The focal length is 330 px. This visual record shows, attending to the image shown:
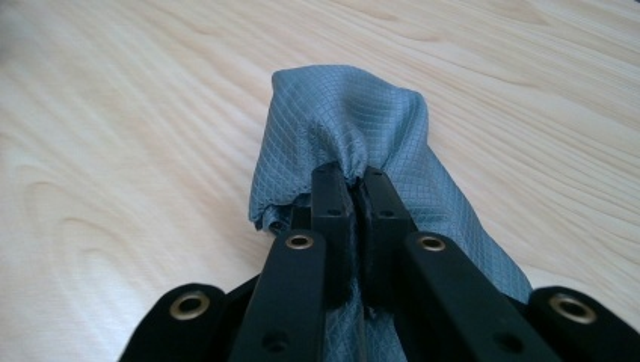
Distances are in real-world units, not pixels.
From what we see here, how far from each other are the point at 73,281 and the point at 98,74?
0.422 feet

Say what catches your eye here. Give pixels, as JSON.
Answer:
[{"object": "grey quilted cloth", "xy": [355, 128]}]

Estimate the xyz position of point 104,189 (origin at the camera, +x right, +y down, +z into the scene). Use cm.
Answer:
(-10.4, 0.4, 15.9)

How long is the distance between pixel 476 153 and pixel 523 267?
0.060m

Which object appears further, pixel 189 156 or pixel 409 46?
pixel 409 46

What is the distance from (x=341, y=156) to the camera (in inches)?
4.15

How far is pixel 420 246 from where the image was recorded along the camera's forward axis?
70 millimetres

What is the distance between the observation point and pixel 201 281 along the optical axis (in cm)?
13.6

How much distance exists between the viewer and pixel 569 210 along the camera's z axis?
0.150m

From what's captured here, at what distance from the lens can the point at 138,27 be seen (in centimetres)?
22.2

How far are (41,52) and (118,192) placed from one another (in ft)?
0.435

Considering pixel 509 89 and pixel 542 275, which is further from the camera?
pixel 509 89

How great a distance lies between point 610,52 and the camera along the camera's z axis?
0.671ft

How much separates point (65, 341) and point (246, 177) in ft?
0.314

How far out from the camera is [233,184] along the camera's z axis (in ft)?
0.521

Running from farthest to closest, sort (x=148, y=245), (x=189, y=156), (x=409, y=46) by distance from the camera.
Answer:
(x=409, y=46)
(x=189, y=156)
(x=148, y=245)

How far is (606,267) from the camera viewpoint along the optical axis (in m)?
0.137

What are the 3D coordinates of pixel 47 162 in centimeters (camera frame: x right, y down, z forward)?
(-14.0, -1.0, 16.7)
